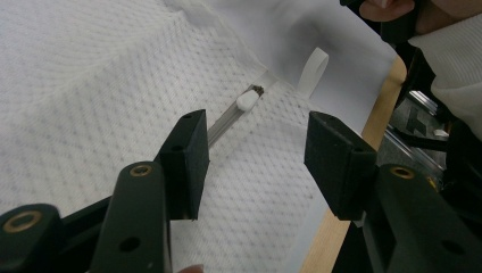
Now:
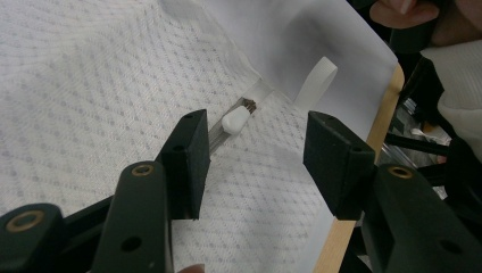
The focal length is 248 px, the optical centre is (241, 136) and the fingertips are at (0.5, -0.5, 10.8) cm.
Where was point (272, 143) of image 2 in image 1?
[278, 119]
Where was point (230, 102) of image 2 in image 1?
[243, 88]
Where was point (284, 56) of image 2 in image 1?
[288, 53]
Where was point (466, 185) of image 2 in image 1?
[467, 163]
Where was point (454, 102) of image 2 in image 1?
[443, 83]
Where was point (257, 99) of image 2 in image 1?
[265, 85]
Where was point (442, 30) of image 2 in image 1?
[423, 20]
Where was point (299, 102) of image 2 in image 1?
[300, 88]
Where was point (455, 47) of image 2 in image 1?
[436, 34]
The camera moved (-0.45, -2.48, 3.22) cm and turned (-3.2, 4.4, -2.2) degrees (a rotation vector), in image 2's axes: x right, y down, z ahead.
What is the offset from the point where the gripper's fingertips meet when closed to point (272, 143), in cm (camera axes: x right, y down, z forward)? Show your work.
Same point in image 1: (278, 119)
Lens distortion: small
Without the rotation = (278, 119) rotated by (3.2, -4.4, 2.2) degrees = (260, 106)
Parallax in y = 106 - 143 = -37 px
Pixels from centre = 106 - 136 = -30 px
Depth = (focal length * move down - pixels from centre * move ahead) / parallax = (248 * (-2.48) - (-30) * 3.22) / (-37) = (-615.04 - (-96.6)) / (-37) = -518.44 / (-37) = 14.0 cm
Right of the camera = (x - centre x) * depth / focal length = (272 - 241) * 14.0 / 248 = 1.8 cm
Down from the camera = (y - centre y) * depth / focal length = (143 - 136) * 14.0 / 248 = 0.4 cm
From the fingertips = (right, down, depth) - fingertips = (1.8, 0.4, 14.0) - (0.5, -0.5, 10.8) = (1.3, 0.9, 3.2) cm
Between the fingers? no
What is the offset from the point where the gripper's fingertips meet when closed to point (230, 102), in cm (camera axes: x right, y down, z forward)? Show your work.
Same point in image 1: (243, 88)
Lens distortion: small
Without the rotation = (243, 88) rotated by (3.2, -4.4, 2.2) degrees = (226, 73)
Parallax in y = 73 - 102 = -29 px
Pixels from centre = 73 - 136 = -63 px
Depth = (focal length * move down - pixels from centre * move ahead) / parallax = (248 * (-2.48) - (-63) * 3.22) / (-29) = (-615.04 - (-202.86)) / (-29) = -412.18 / (-29) = 14.2 cm
Right of the camera = (x - centre x) * depth / focal length = (230 - 241) * 14.2 / 248 = -0.6 cm
Down from the camera = (y - centre y) * depth / focal length = (102 - 136) * 14.2 / 248 = -1.9 cm
From the fingertips = (right, down, depth) - fingertips = (-0.6, -1.9, 14.2) - (0.5, -0.5, 10.8) = (-1.1, -1.4, 3.4) cm
Between the fingers? no
